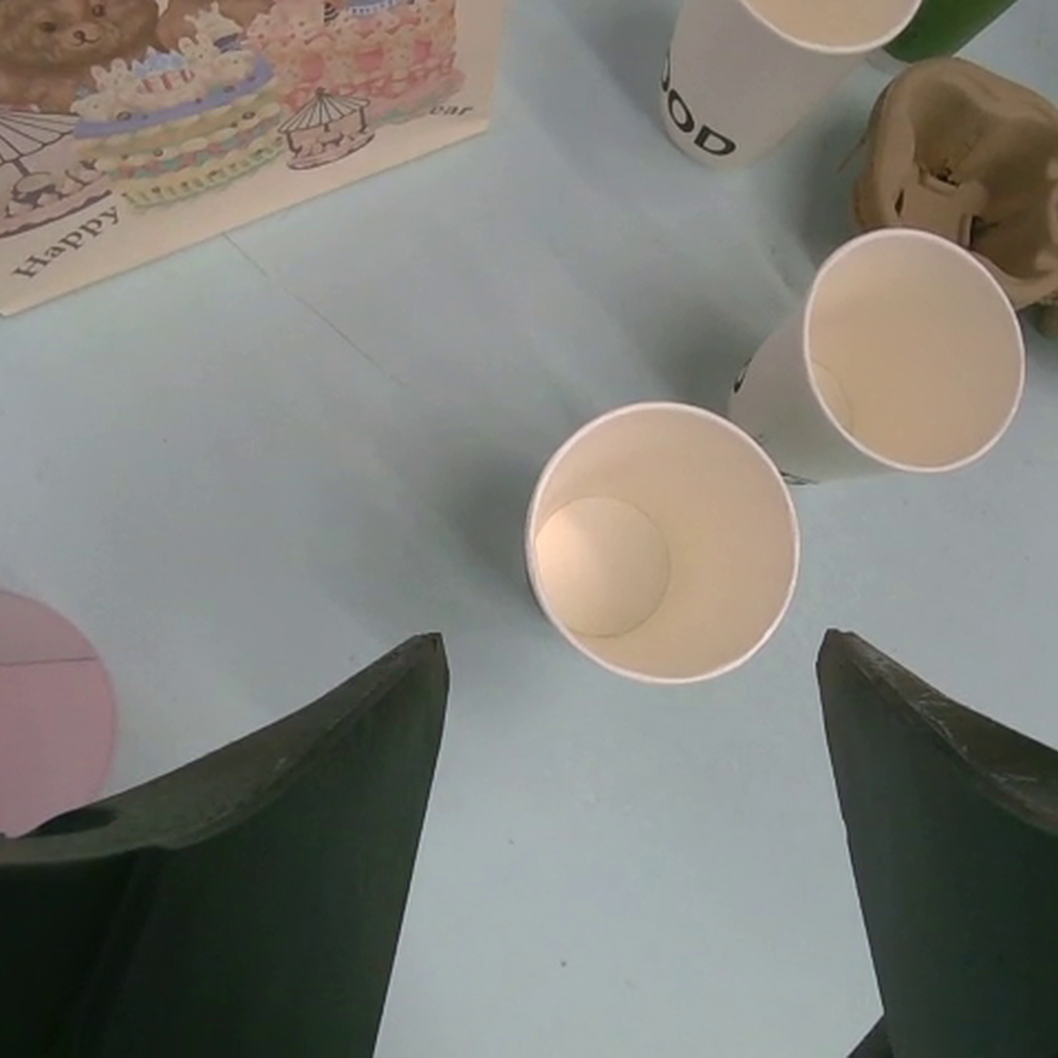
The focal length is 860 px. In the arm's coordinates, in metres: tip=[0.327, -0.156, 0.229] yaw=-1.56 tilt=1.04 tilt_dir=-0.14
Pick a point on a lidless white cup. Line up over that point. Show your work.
Lidless white cup: at (754, 65)
Going straight down, the gripper lands at: (521, 648)
Offset right in the picture ~ 0.077 m
Offset up in the picture ~ 0.216 m
Picture right, in the arm's axes = (cos(yaw), sin(yaw)) = (cos(-1.56), sin(-1.56)) = (0.011, -1.000)
Picture up, in the arm's axes = (-sin(yaw), cos(yaw)) = (1.000, 0.011)
Move = offset right * picture right + offset up * picture up = 0.077 * (0.011, -1.000) + 0.216 * (1.000, 0.011) = (0.217, -0.075) m
Target = tip + move = (0.327, -0.156) + (0.217, -0.075) = (0.544, -0.231) m
Length of the move = sqrt(0.217**2 + (-0.075)**2) = 0.230 m
Lined up already (within 0.02 m)? 0.230 >= 0.02, so no
